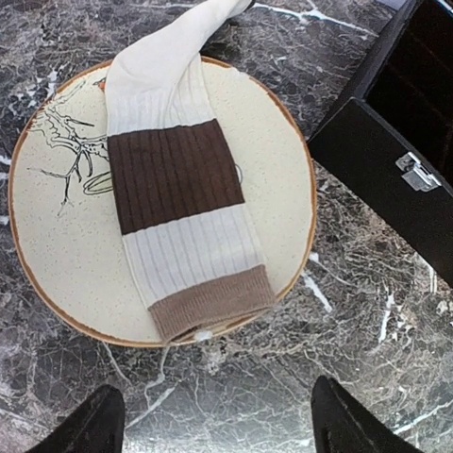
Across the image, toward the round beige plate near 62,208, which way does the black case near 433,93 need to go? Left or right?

Left

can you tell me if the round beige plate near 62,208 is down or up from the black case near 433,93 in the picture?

Down

